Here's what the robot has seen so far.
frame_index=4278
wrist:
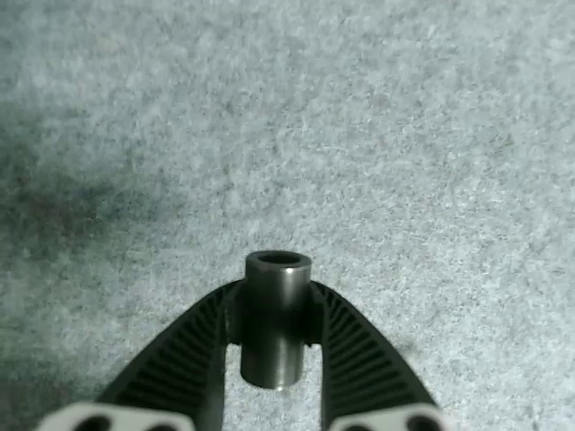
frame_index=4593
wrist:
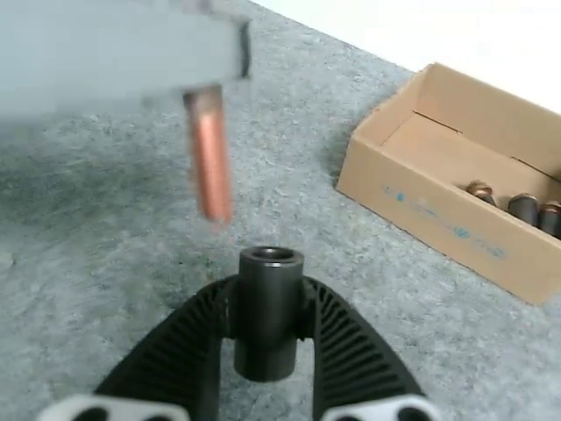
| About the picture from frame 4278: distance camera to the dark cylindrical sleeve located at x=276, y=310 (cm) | 11.5 |
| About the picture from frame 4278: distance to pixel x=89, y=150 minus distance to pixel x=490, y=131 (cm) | -4.8 |
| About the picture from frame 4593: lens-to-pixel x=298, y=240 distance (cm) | 25.9 |
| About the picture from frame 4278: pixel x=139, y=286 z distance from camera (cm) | 18.8 |
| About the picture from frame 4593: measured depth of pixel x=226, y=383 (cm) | 19.4 |
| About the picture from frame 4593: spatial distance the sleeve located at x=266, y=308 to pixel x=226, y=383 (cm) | 10.2 |
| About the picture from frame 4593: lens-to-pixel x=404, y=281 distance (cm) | 24.9 |
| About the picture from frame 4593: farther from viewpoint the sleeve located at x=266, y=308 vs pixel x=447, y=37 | pixel x=447, y=37 |
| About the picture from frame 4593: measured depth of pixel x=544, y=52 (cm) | 36.6 |
